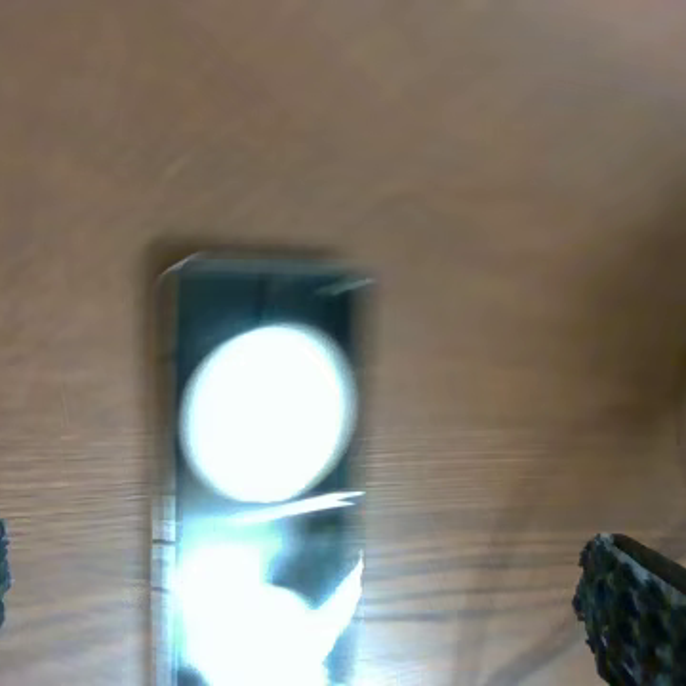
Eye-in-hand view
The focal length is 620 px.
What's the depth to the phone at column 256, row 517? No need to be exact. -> 19 cm
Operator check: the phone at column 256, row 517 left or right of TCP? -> left
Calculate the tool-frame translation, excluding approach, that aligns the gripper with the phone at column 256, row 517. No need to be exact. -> 1 cm left; 6 cm down
